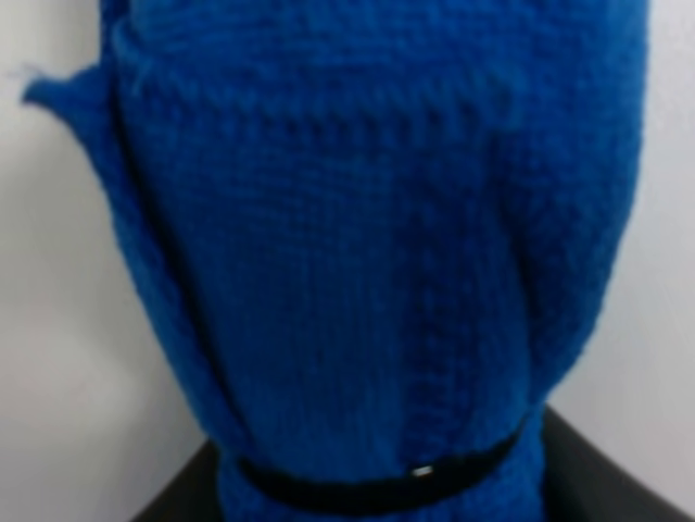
Depth reading at point 675,488 in mm?
Answer: I'd say 131 mm.
Depth reading at point 54,323 in mm?
Answer: I'd say 118 mm.
Depth reading at point 47,223 in mm?
Answer: I'd say 113 mm.
